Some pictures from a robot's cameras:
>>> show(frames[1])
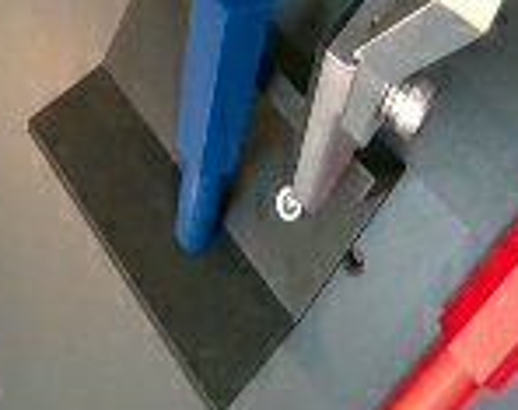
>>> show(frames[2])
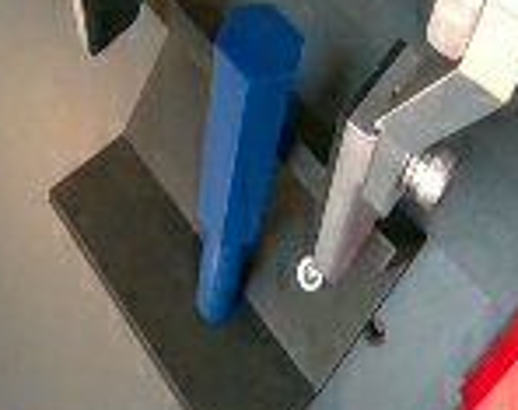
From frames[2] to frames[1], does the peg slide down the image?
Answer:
no
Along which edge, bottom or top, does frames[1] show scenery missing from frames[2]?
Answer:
bottom
